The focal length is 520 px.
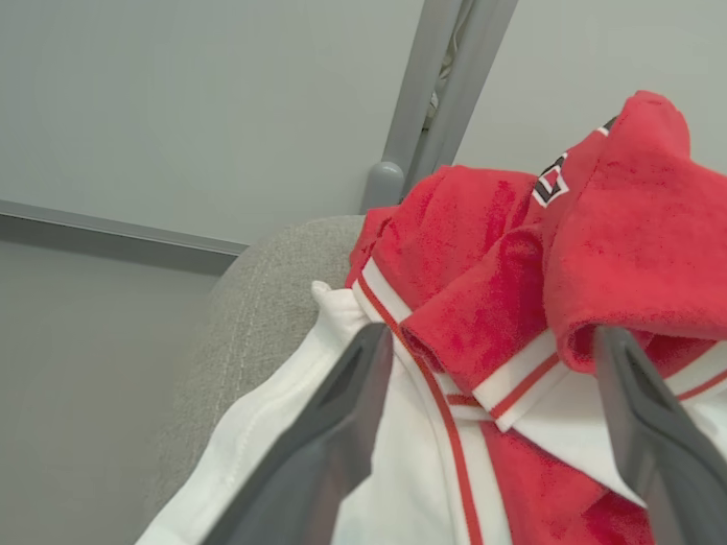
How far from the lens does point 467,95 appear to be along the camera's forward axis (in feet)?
1.74

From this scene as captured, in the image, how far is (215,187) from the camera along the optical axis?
0.60m

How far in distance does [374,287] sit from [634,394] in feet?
0.41

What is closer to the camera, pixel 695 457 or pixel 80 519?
pixel 695 457

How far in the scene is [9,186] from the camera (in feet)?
2.01

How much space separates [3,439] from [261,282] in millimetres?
354

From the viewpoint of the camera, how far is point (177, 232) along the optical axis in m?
0.65

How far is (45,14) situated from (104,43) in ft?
0.16

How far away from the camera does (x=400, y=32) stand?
49.7cm

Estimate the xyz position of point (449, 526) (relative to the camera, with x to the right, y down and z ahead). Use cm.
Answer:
(2.4, 7.2, 14.0)

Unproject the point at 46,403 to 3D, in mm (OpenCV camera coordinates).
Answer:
(-280, 119, 516)

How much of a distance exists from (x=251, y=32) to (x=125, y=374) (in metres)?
0.35

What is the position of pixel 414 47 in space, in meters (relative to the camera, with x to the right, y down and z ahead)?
(0.050, -0.218, 0.506)

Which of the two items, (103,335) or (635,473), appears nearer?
(635,473)

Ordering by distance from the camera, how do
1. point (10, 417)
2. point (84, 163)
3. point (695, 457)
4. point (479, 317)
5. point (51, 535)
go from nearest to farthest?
point (695, 457) → point (479, 317) → point (51, 535) → point (10, 417) → point (84, 163)

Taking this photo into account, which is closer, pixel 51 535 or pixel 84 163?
pixel 51 535

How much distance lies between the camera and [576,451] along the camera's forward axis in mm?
137

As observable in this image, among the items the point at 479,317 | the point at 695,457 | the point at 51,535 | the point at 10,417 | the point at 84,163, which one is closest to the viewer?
the point at 695,457

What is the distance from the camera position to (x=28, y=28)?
0.51 metres

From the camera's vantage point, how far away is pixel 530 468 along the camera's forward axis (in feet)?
0.46

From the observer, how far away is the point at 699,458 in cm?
6.6

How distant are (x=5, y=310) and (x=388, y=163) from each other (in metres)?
0.41

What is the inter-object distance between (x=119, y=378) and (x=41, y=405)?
0.210ft
